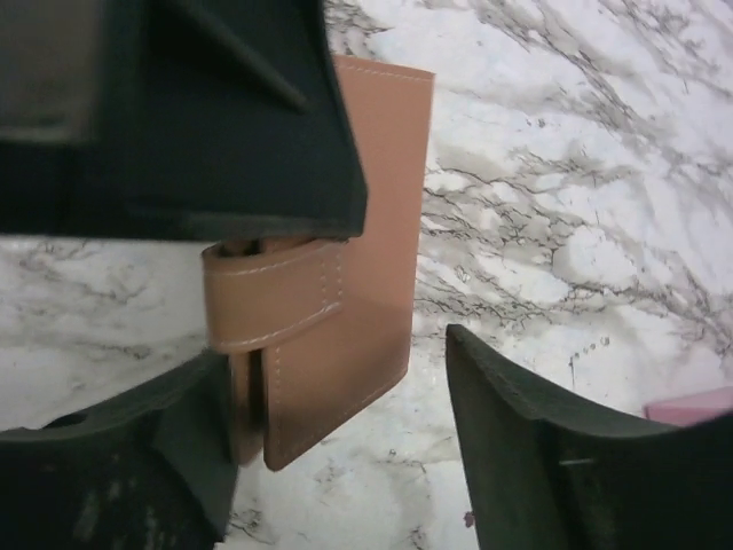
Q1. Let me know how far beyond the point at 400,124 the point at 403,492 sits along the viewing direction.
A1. 118 mm

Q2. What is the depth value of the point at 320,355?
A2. 118 mm

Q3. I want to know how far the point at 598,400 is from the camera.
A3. 303 mm

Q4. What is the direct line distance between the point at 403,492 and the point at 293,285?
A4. 183 mm

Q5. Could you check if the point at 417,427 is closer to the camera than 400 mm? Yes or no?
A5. yes

